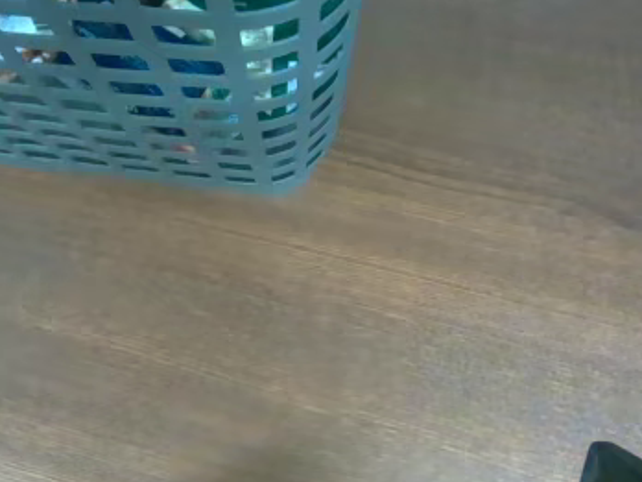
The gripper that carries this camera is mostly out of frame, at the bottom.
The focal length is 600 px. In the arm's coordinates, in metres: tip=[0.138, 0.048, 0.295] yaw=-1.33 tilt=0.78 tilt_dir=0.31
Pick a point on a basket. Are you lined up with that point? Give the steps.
Basket: pixel (56, 48)
Going straight down, the gripper lands at: (316, 468)
Error right in the image ~ -0.111 m
Error up in the image ~ 0.177 m
Image right, in the arm's axes = (cos(yaw), sin(yaw)) = (cos(-1.33), sin(-1.33)) = (0.238, -0.971)
Image up, in the arm's axes = (-sin(yaw), cos(yaw)) = (0.971, 0.238)
Move = error right * image right + error up * image up = -0.111 * (0.238, -0.971) + 0.177 * (0.971, 0.238) = (0.145, 0.150) m
Goal = tip + move = (0.138, 0.048) + (0.145, 0.150) = (0.283, 0.198) m
Length of the move = sqrt(0.145**2 + 0.150**2) = 0.209 m
Lined up (within 0.02 m)? 0.209 >= 0.02, so no
